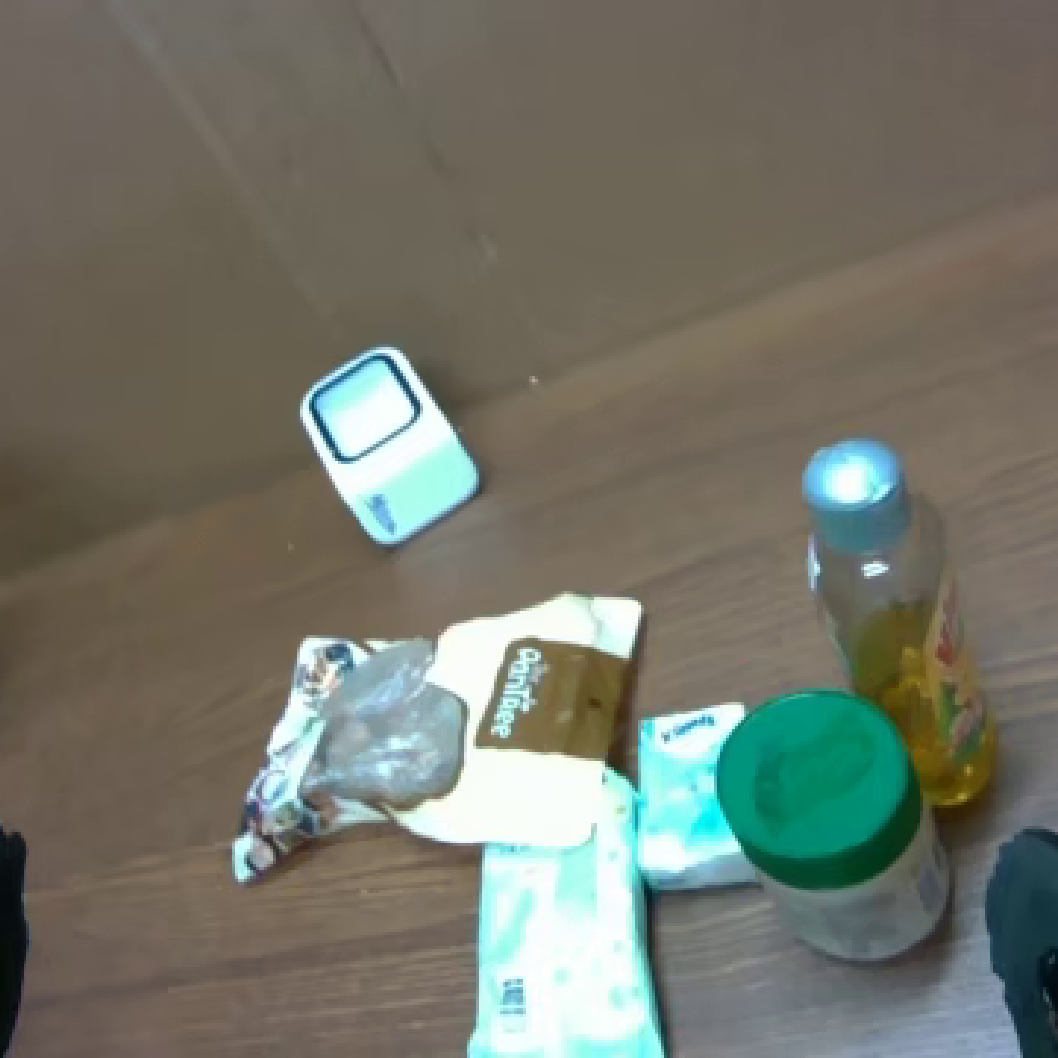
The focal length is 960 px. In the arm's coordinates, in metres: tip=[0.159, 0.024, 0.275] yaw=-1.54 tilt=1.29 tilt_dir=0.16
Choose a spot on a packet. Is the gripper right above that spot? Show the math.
Packet: at (442, 733)
Going straight down, the gripper lands: below the image
Error right in the image ≈ -0.174 m
Error up in the image ≈ 0.239 m
Image right, in the arm's axes = (cos(yaw), sin(yaw)) = (cos(-1.54), sin(-1.54)) = (0.031, -1.000)
Image up, in the arm's axes = (-sin(yaw), cos(yaw)) = (1.000, 0.031)
Move = error right × image right + error up × image up = -0.174 × (0.031, -1.000) + 0.239 × (1.000, 0.031) = (0.234, 0.181) m
New position = tip + move = (0.159, 0.024) + (0.234, 0.181) = (0.393, 0.205) m
Length of the move = √(0.234² + 0.181²) = 0.296 m
Lined up (within 0.02 m)? 0.296 ≥ 0.02, so no
